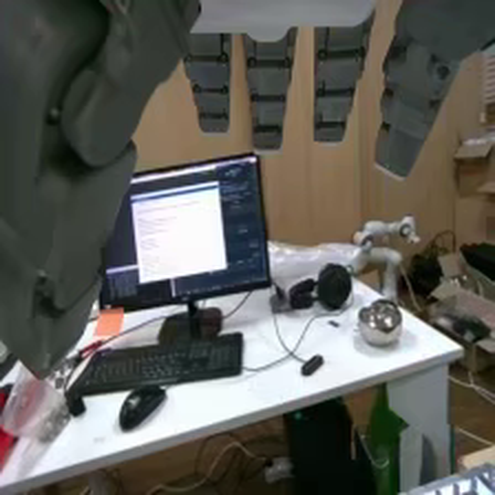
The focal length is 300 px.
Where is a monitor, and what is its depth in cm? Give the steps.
Pixel: (186, 230)
Opposite edges: (107, 253), (266, 241)
Span in pixels = sqrt((266 - 107)^2 + (253 - 241)^2) = 159 px
Actual span ≈ 50.2 cm
Depth = focal length * actual span / span in pixels = 300 * 50.2 / 159 = 94.7 cm
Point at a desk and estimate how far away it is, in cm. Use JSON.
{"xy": [259, 398], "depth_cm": 66.6}
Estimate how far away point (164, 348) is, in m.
0.88
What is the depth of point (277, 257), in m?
1.02
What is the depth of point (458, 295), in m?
2.04
